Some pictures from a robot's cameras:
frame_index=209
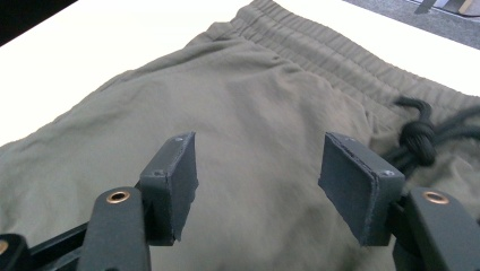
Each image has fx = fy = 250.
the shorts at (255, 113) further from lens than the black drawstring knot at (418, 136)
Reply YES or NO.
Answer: YES
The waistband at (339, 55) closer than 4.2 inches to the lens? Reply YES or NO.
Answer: NO
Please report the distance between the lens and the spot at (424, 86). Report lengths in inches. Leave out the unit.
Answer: 7.2
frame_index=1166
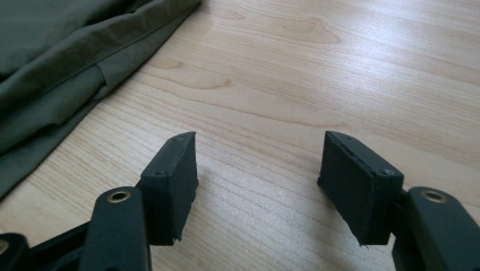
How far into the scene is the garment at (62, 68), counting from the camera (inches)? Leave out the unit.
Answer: 5.2
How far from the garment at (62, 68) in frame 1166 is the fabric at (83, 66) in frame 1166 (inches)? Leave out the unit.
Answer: 0.4
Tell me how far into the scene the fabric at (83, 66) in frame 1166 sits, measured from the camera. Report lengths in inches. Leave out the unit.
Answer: 5.4
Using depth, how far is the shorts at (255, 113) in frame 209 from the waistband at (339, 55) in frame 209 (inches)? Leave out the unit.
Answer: 3.7
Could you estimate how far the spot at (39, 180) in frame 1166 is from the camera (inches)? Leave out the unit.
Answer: 4.5
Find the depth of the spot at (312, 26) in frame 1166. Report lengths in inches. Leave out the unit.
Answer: 6.3
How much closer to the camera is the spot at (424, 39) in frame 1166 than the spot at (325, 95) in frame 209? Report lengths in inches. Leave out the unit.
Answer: 1.9
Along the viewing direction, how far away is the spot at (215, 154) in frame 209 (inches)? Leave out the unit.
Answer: 7.3
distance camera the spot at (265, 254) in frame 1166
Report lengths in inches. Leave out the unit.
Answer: 3.6
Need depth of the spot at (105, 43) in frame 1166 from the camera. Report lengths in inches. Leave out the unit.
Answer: 5.6
